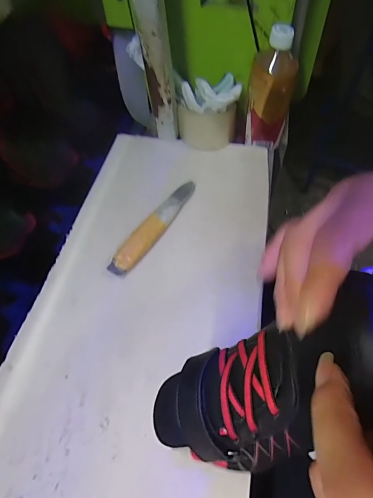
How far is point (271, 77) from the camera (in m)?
0.443
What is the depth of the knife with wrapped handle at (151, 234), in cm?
41.5
